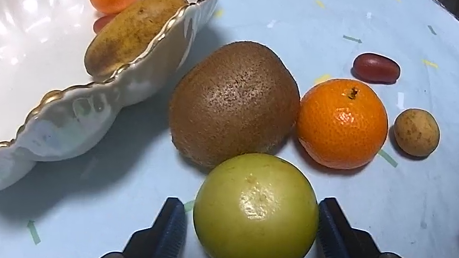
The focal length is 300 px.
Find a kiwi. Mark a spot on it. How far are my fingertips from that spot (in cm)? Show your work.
Where the fingertips would meet: at (250, 205), depth ≈ 13.1 cm
Kiwi: at (234, 104), depth ≈ 11.9 cm
Forward = object depth − fingertip depth = 11.9 − 13.1 = -1.2 cm
Right of the fingertips ≈ -0.6 cm
Down from the fingertips ≈ -4.5 cm
Total distance = √(forward² + right² + down²) = √((-1.2)² + (-0.6)² + (-4.5)²) = 4.7 cm
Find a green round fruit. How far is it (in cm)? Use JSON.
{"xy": [257, 215], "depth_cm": 9.2}
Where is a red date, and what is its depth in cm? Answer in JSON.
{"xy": [375, 67], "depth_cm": 18.1}
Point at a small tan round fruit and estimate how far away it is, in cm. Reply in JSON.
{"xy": [416, 132], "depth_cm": 13.7}
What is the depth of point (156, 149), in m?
0.154
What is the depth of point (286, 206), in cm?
9.5
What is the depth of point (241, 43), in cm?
13.6
